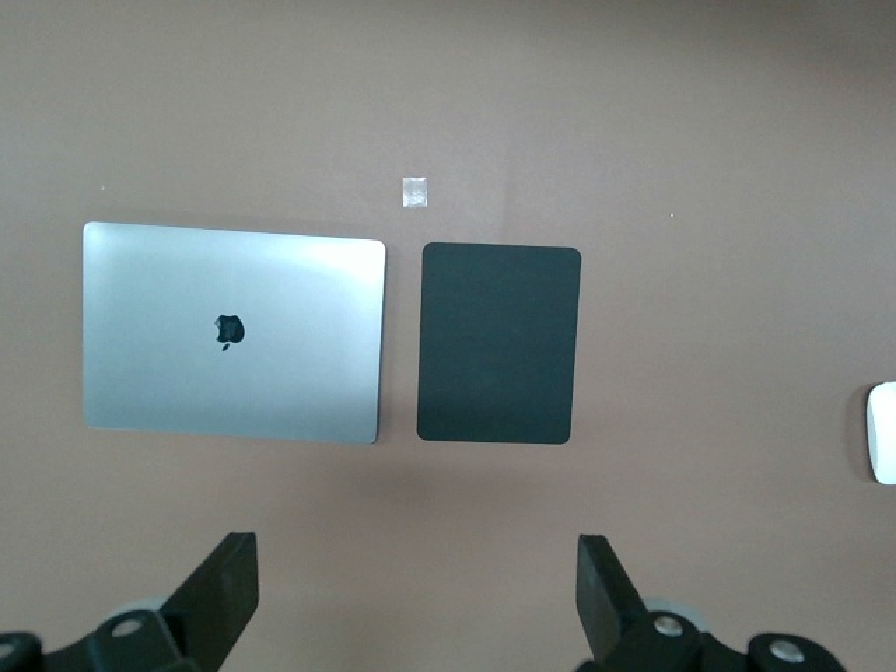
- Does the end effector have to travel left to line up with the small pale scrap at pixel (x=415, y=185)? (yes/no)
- yes
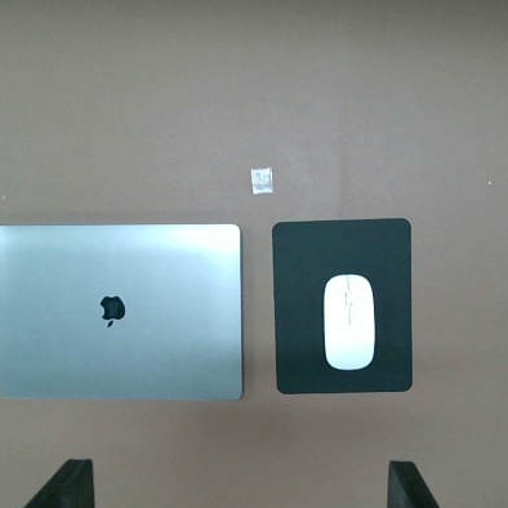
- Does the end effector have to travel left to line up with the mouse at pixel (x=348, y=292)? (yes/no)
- no
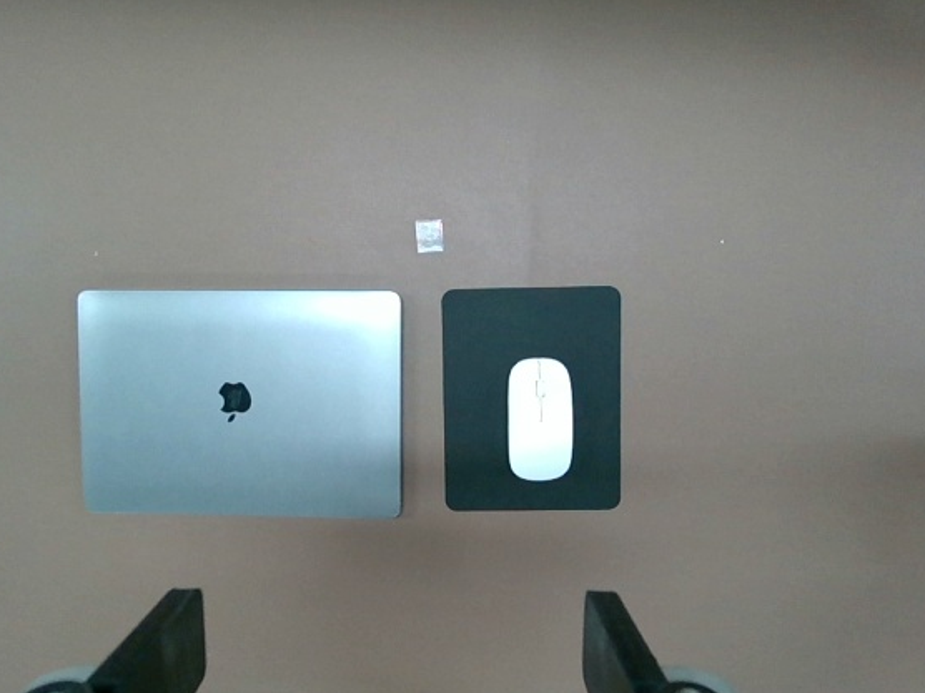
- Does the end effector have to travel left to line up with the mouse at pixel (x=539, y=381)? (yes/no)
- no
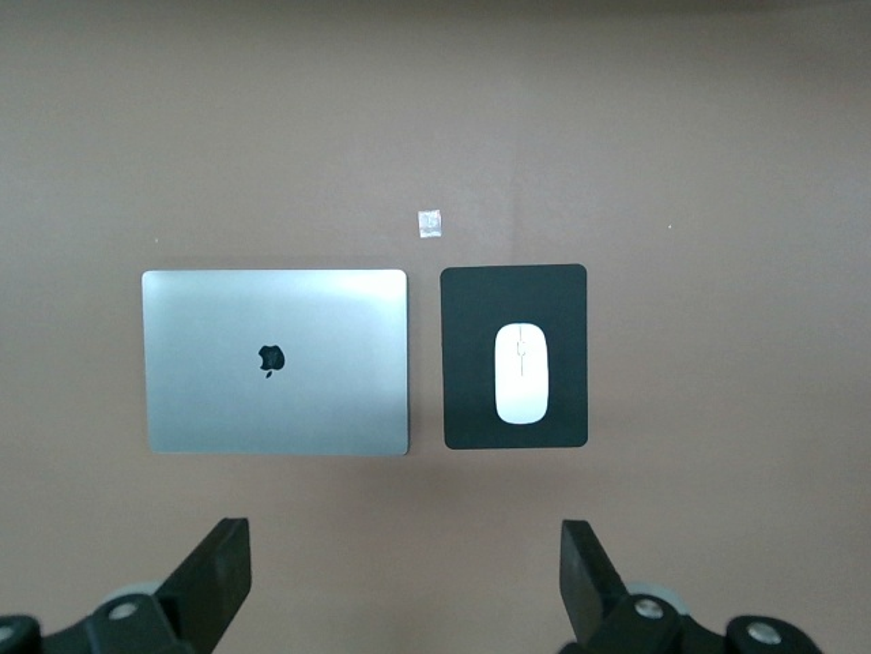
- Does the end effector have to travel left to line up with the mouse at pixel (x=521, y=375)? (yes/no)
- no
